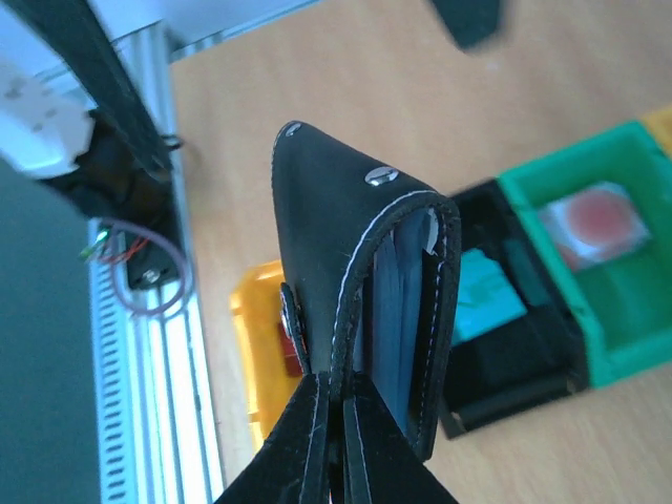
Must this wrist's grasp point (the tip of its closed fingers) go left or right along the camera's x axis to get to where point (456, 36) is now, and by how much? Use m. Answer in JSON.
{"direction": "right", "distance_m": 0.035}

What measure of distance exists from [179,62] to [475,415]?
1.916 ft

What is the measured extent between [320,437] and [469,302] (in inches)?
13.00

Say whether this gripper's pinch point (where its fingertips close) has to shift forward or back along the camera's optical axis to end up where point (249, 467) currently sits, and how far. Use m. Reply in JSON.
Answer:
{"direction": "back", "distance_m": 0.039}

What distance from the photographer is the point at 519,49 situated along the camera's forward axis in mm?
466

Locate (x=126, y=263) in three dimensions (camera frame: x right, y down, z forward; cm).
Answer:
(-24.2, 1.6, 48.1)

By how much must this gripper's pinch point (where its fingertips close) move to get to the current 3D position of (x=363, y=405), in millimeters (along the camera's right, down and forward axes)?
(5, -6, -21)

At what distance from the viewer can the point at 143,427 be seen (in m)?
0.422

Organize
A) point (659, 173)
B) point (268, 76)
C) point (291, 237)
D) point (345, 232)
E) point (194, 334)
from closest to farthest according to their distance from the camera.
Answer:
point (345, 232) < point (291, 237) < point (659, 173) < point (194, 334) < point (268, 76)

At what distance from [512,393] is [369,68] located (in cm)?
39.5

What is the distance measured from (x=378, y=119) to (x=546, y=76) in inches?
7.39

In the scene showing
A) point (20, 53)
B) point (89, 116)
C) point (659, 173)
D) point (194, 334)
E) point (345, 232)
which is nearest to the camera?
point (345, 232)

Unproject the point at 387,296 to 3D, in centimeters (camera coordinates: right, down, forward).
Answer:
(1.2, 1.0, 8.8)

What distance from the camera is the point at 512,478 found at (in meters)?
0.338

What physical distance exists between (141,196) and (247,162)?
5.03 inches

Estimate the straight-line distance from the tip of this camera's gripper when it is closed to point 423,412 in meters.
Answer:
0.023

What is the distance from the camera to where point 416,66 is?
491 mm

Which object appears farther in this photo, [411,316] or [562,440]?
[562,440]

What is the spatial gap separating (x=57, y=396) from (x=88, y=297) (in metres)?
0.113

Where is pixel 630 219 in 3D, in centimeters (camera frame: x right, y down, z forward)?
(25.3, -2.5, 34.7)

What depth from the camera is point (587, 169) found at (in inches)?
13.86

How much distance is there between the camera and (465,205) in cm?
35.2

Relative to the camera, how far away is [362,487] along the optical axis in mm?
54

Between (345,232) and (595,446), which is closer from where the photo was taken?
(345,232)

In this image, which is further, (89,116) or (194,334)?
(194,334)

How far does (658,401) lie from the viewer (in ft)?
1.087

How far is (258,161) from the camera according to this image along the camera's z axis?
500 millimetres
